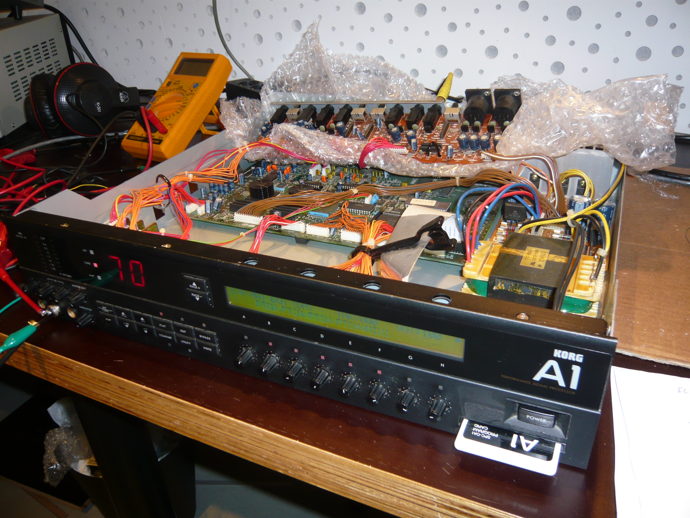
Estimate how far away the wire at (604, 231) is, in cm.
39.8
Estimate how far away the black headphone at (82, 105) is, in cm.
86.2
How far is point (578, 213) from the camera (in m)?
0.42
